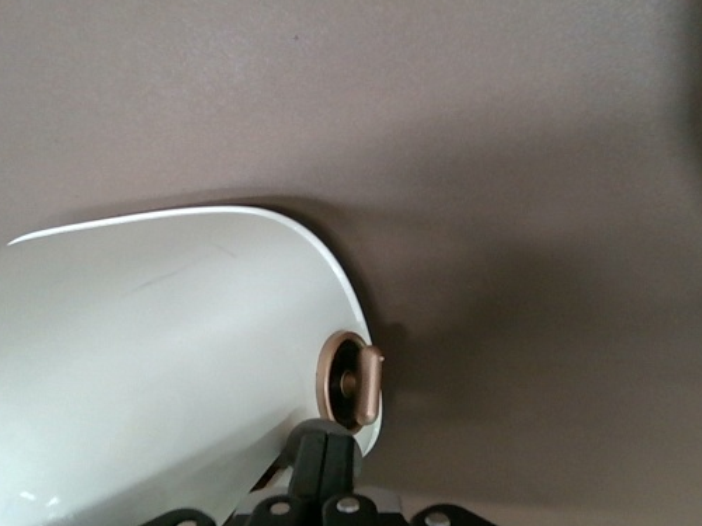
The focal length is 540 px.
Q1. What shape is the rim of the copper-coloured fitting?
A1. Oval

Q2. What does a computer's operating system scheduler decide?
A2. It decides which process or thread runs on the processor and when.

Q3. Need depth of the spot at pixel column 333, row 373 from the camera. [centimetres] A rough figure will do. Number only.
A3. 19

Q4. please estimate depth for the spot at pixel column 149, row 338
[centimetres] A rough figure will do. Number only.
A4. 14

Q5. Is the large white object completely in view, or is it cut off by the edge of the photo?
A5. It is cut off by the edge of the photo.

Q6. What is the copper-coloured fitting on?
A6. The glossy white object

